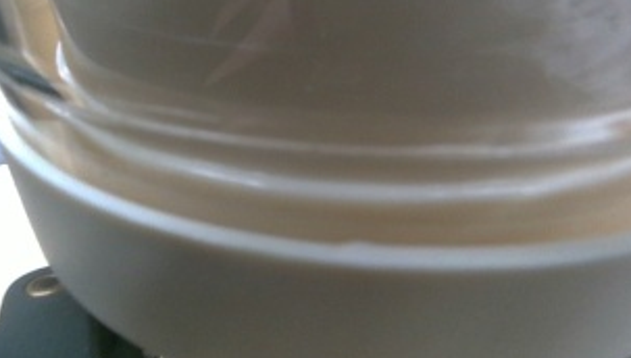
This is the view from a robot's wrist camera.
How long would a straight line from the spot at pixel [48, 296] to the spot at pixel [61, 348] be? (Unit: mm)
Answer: 12 mm.
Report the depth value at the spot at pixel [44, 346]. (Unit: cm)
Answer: 5.8 cm.
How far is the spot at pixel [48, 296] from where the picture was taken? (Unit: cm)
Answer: 6.6 cm.
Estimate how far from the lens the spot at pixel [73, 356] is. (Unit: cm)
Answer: 5.7 cm.
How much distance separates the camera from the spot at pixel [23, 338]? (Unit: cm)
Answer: 5.9 cm.
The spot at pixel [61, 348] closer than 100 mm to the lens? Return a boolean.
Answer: True
